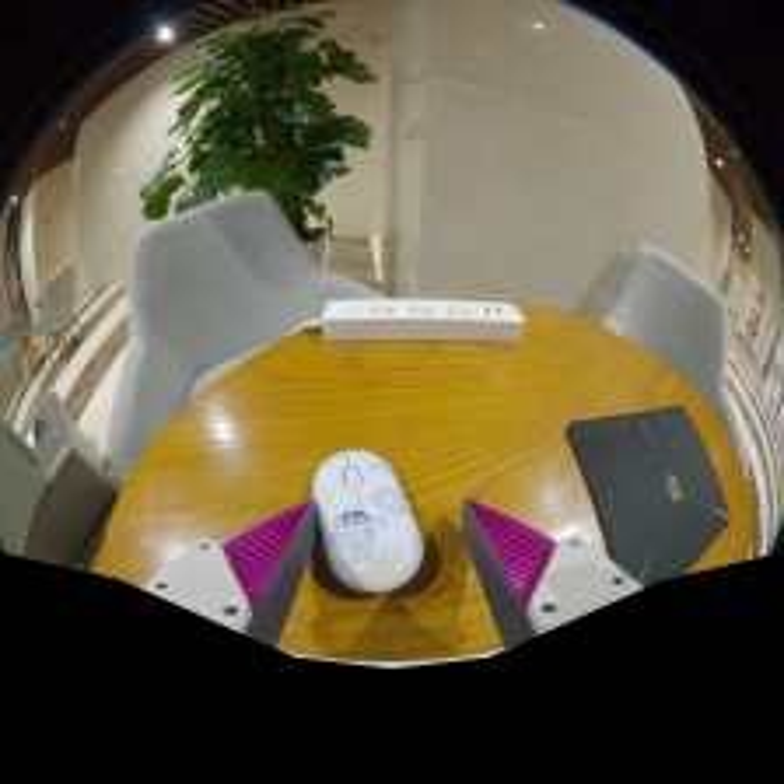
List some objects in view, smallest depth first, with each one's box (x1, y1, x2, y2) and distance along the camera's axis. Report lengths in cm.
- white power strip: [322, 298, 525, 343]; 32.5 cm
- gray chair: [108, 192, 382, 476]; 70.6 cm

